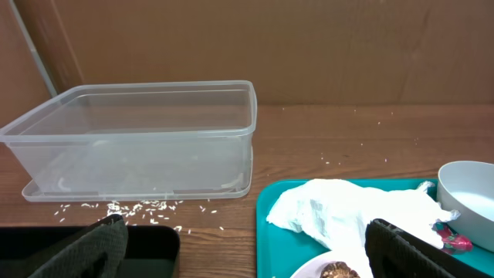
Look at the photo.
If someone blew on the white shallow bowl @ (465,186) from the side facing away from the middle of the photo, which way would it drift in the image, left or right? Answer: Left
Would cropping away the right half of the photo leave the part of the white shallow bowl @ (465,186) in it? Answer: No
